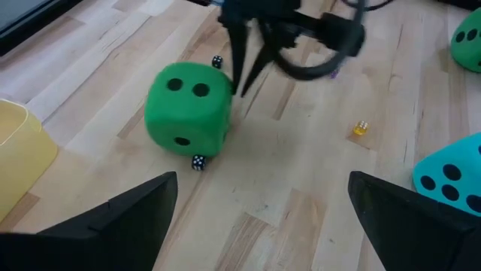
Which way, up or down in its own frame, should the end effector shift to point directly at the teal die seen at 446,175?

down

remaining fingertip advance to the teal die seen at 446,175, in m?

0.123 m

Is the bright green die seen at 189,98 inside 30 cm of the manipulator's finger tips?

yes

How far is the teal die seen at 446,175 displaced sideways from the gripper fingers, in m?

right by 0.198 m

